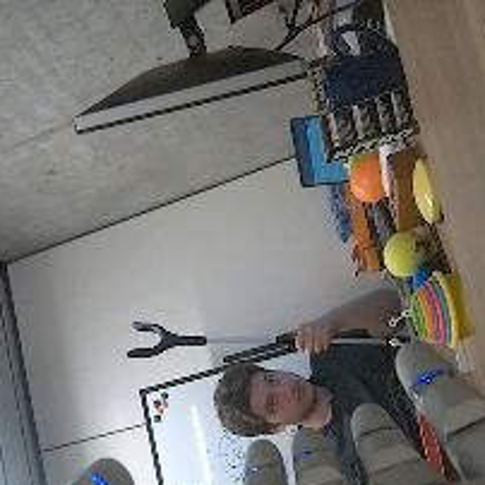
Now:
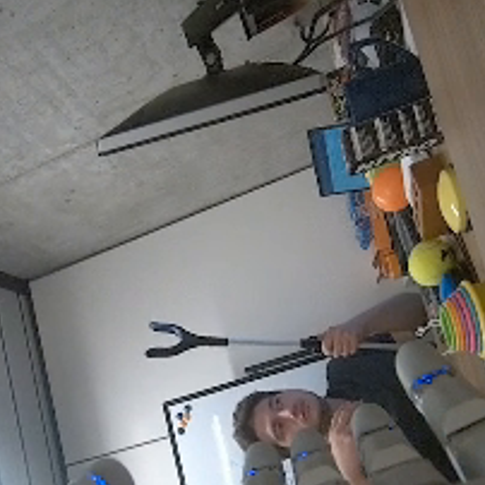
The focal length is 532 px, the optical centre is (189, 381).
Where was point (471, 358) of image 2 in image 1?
[443, 352]
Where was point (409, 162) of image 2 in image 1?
[386, 151]
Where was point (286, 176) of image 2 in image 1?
[268, 166]
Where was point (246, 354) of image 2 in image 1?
[223, 349]
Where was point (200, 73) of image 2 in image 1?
[183, 55]
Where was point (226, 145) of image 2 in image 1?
[210, 132]
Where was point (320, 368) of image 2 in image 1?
[301, 362]
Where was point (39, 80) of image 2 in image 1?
[19, 56]
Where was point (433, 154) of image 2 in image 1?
[409, 145]
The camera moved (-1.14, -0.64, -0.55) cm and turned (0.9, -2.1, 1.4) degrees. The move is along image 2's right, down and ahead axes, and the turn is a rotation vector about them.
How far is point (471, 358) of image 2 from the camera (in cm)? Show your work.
Match in image 1: (443, 352)
Lens distortion: small
Without the rotation = (443, 352) rotated by (-0.9, 2.1, -1.4) degrees = (466, 353)
Disparity in x = 466 - 471 = -5 px, too small to triangulate
Estimated depth ≈ 82.3 cm
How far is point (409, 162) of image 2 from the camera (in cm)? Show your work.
Match in image 1: (386, 151)
Lens distortion: small, but non-square pixels can throw off triangulation
Estimated depth ≈ 79.7 cm
